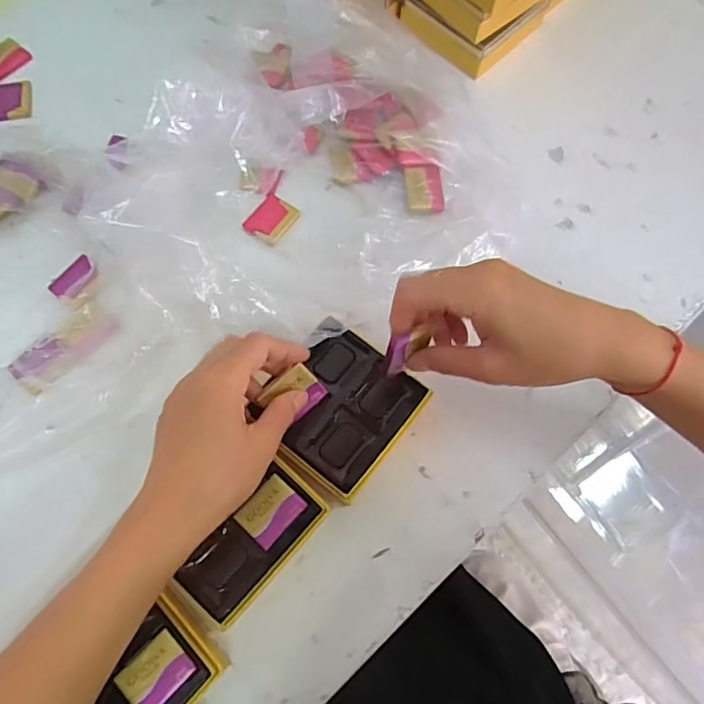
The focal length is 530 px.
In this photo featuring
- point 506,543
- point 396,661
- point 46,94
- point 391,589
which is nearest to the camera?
point 391,589

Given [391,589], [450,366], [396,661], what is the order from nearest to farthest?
[450,366] < [391,589] < [396,661]

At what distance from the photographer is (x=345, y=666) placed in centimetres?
33.9

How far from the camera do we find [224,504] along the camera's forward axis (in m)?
0.281

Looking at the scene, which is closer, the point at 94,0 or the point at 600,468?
the point at 94,0

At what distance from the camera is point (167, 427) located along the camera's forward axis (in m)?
0.304

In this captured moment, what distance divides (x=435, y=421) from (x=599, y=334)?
14.2cm

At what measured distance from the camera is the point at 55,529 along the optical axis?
14.70 inches

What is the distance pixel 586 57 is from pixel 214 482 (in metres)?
0.527

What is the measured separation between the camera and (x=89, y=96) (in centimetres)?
48.8

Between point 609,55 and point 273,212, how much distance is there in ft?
1.216

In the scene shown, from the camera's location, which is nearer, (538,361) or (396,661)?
(538,361)

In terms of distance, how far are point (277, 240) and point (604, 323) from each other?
0.857 feet

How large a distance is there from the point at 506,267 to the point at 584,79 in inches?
12.77

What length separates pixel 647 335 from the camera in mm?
287

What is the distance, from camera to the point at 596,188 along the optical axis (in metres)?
0.462

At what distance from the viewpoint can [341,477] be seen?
35.4cm

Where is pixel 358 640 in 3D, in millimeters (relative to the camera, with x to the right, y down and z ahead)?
(4, 187, 344)

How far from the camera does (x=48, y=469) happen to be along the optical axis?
0.382 m

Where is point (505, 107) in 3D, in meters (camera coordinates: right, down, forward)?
(0.144, -0.230, 0.500)

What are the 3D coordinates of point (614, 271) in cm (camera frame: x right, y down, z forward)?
(21.8, -6.7, 44.2)

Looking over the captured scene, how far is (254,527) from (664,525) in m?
0.669

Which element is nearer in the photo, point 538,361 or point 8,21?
point 538,361
